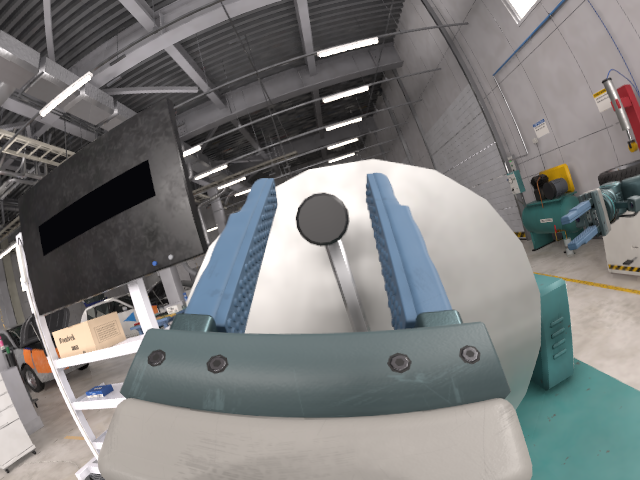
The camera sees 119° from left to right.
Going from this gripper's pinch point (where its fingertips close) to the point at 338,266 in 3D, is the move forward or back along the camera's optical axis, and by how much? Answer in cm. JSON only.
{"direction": "forward", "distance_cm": 4.7}

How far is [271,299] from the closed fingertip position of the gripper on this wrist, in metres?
0.119

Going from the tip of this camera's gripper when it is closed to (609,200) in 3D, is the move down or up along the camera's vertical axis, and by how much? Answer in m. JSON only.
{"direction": "up", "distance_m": 0.044}

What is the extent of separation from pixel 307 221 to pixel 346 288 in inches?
3.58

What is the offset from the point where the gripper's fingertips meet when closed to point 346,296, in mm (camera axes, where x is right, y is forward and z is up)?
(18, 46, -67)

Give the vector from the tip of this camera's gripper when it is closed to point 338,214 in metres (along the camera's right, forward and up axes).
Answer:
(0.008, -0.031, -0.016)

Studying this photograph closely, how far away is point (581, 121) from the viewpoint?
7.925 feet

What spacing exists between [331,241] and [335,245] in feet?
0.255

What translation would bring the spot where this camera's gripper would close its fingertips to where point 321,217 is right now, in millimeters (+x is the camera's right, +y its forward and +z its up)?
(0, -31, -18)

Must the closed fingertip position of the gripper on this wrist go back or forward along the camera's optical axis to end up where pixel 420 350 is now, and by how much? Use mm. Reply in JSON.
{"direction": "back", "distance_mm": 108}

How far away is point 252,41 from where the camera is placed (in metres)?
5.363

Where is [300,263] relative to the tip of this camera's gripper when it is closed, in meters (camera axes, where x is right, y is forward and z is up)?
(-0.016, 0.080, -0.046)

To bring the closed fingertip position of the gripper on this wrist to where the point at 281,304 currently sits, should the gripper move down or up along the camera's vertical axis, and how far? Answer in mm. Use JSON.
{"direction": "down", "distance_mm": 80}

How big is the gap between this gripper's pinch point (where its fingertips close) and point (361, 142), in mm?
16278

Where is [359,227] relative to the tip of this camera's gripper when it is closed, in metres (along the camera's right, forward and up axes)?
(0.031, 0.078, -0.018)

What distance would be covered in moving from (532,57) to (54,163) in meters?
8.277

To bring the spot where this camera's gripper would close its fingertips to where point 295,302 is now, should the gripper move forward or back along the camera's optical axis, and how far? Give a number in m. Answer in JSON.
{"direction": "forward", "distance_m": 0.081}

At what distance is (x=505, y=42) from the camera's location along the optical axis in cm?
306.8

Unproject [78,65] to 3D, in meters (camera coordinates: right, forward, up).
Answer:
(-4.238, 3.621, 3.062)

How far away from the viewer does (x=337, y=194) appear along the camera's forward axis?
0.244 m
